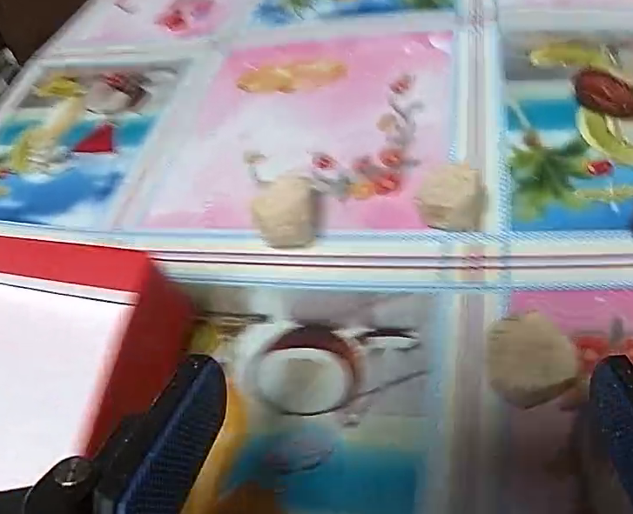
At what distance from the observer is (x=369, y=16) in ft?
0.888

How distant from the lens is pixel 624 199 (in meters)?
0.162

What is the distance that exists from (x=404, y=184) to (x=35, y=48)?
1.652 metres

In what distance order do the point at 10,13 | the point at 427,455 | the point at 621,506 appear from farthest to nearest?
the point at 10,13 → the point at 427,455 → the point at 621,506

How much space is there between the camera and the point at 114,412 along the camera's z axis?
0.417 feet

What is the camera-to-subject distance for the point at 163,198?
0.221 m

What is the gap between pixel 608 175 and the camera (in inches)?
6.72

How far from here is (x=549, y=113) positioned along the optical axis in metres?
0.196

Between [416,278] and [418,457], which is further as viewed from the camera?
[416,278]

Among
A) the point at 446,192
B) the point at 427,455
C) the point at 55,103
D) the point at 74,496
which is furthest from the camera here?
the point at 55,103

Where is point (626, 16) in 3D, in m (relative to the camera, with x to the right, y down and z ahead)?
(0.158, -0.125, 0.225)

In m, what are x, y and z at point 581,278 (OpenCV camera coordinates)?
(0.080, 0.008, 0.151)

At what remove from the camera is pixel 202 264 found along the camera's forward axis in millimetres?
194

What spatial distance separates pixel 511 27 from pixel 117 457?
0.821 ft

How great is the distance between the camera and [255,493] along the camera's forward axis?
0.138 m

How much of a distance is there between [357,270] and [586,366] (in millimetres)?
78

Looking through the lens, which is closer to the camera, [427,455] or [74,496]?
[74,496]

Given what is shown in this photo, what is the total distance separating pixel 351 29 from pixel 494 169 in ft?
0.428

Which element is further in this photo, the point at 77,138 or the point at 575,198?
the point at 77,138

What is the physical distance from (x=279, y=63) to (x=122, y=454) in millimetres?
223

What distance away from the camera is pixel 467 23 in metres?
0.248

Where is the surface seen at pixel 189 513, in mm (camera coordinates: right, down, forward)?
(-38, 72, 138)

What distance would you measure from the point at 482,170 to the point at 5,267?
18.7 cm
